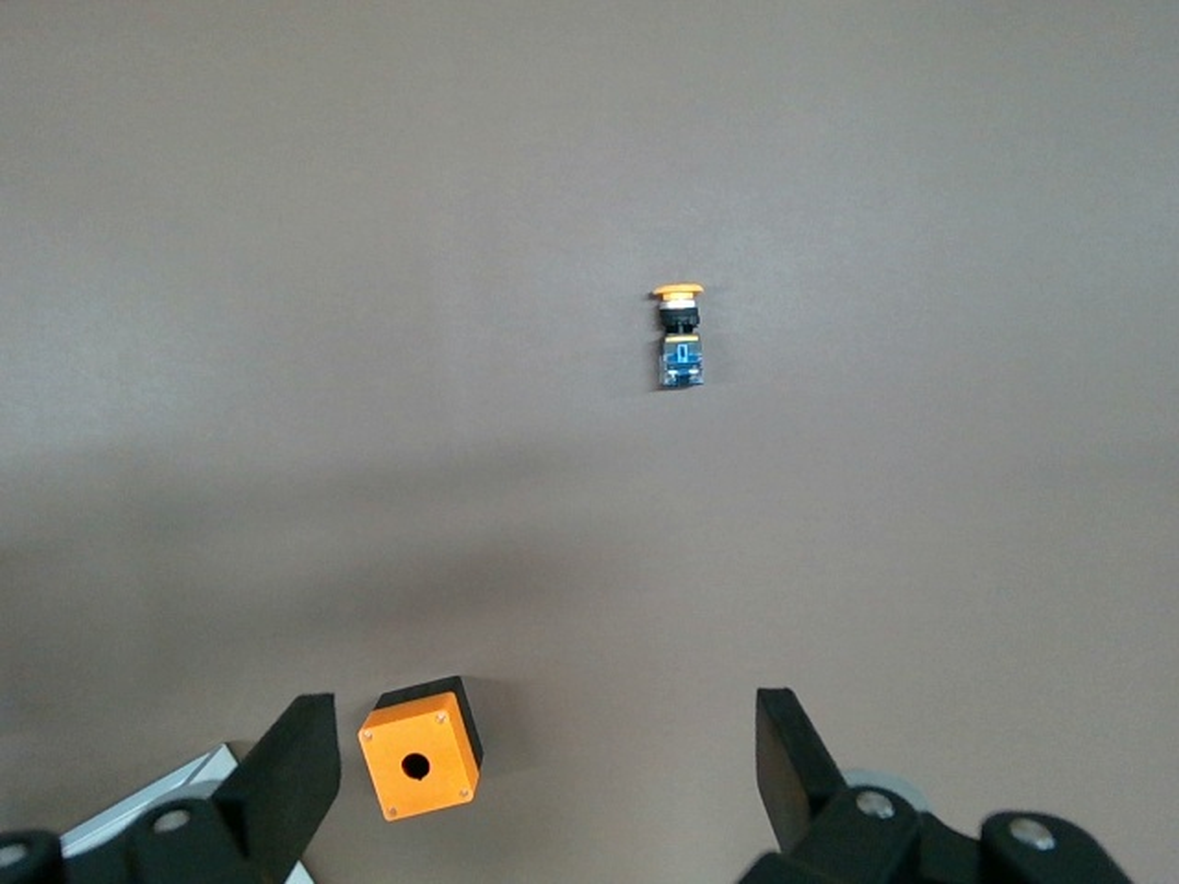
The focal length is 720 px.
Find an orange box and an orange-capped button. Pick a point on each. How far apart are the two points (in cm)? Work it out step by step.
Orange box: pixel (420, 748), depth: about 54.5 cm
Orange-capped button: pixel (678, 332), depth: about 54.3 cm
Offset in the image plane: about 37.5 cm
Depth offset = 54.5 - 54.3 = 0.2 cm
Total distance = sqrt(offset in the image plane^2 + depth offset^2) = sqrt(37.5^2 + 0.2^2) = 37.5 cm
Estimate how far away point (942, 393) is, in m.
0.58
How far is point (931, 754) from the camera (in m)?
0.61
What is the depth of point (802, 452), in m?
0.58
